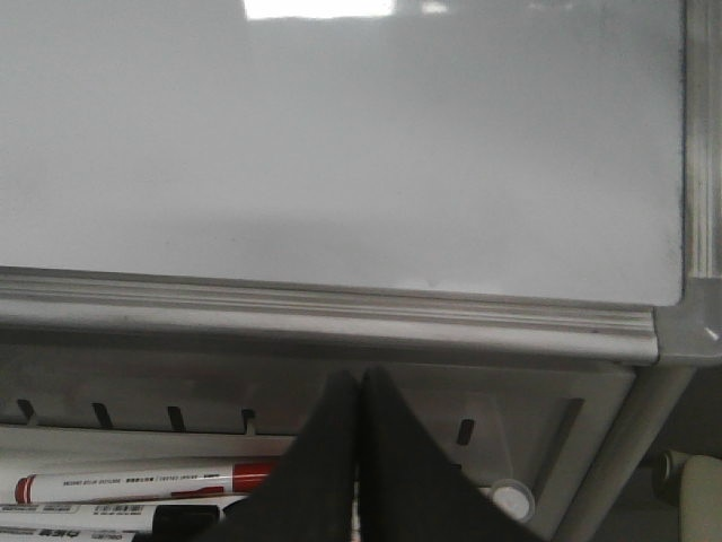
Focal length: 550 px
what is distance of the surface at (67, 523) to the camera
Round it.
11in
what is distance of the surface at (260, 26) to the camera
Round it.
8in
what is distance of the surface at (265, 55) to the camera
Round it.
8in
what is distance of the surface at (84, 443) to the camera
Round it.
12in
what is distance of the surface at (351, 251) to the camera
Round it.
8in
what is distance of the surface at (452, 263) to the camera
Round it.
8in
